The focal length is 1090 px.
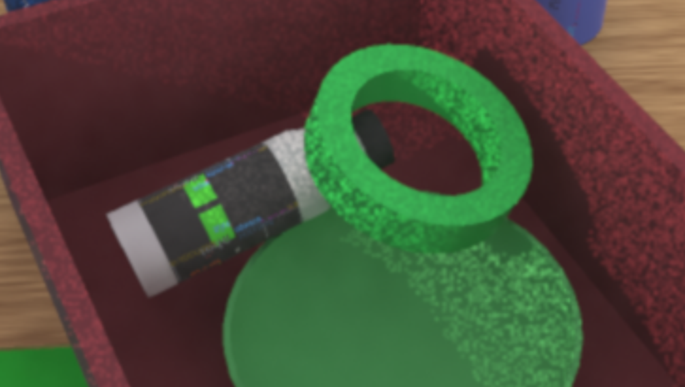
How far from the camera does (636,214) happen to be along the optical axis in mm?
500

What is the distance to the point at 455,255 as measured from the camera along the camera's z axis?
0.56 meters

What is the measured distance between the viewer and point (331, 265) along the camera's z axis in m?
0.56

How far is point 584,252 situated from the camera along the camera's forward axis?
0.56 meters

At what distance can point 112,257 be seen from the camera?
0.59m

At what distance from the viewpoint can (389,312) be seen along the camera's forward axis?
1.804 ft

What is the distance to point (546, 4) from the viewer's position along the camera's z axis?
0.67m
